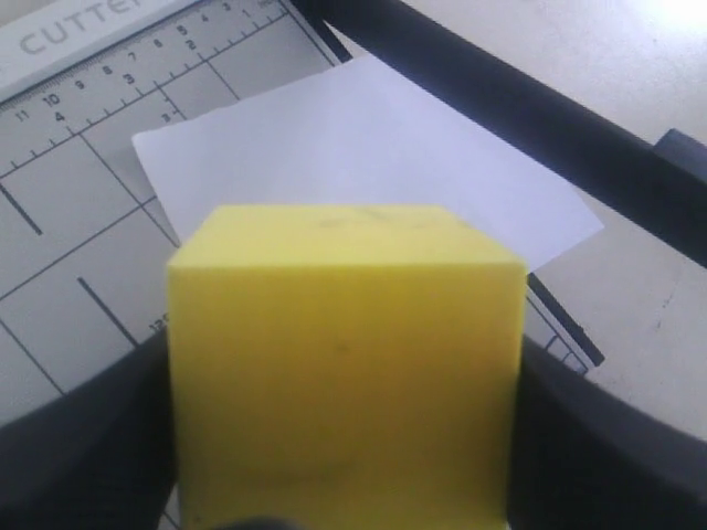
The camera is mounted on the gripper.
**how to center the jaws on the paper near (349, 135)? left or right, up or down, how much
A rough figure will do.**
0.00 meters to the left, 0.04 meters up

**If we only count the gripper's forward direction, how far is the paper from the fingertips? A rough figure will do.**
0.10 meters

